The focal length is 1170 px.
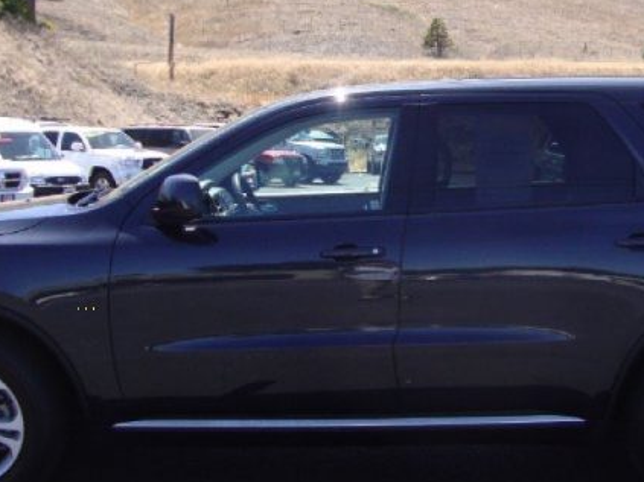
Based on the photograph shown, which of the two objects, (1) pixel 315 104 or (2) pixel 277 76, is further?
(2) pixel 277 76

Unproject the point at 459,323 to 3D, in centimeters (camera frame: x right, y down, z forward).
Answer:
(60, 36, 511)

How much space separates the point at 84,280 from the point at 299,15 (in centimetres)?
7390

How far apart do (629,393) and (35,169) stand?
1621 centimetres

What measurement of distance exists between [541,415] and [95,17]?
68536 millimetres

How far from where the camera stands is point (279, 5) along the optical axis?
7943cm

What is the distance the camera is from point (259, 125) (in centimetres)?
540

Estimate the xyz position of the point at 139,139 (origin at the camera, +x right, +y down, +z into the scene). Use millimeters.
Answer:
(-4613, -2583, 29974)

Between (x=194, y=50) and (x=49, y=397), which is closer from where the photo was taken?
(x=49, y=397)

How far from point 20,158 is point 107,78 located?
90.8 ft

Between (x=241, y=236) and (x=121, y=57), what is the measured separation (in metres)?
58.5

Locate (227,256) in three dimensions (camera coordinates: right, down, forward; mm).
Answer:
(-412, 66, 5173)

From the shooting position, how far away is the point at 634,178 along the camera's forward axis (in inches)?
207

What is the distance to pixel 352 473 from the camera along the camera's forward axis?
5.99 metres

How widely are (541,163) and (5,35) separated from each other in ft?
130

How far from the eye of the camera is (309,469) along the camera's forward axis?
6068 millimetres

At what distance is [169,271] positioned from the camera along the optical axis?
204 inches

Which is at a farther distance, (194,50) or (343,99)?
(194,50)

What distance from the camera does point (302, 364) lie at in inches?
202

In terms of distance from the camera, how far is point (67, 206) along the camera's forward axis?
222 inches

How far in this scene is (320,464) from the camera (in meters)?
6.14
